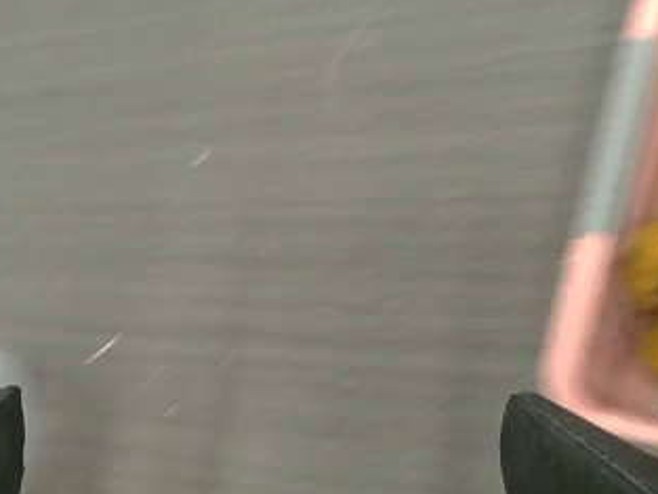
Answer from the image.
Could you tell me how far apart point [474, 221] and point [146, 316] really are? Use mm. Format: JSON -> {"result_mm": 188}
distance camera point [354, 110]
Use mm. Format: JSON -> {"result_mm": 454}
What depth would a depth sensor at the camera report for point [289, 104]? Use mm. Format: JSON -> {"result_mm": 472}
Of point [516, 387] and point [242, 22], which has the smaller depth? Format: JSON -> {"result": "point [516, 387]"}
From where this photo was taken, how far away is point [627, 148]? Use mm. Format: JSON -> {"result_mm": 303}
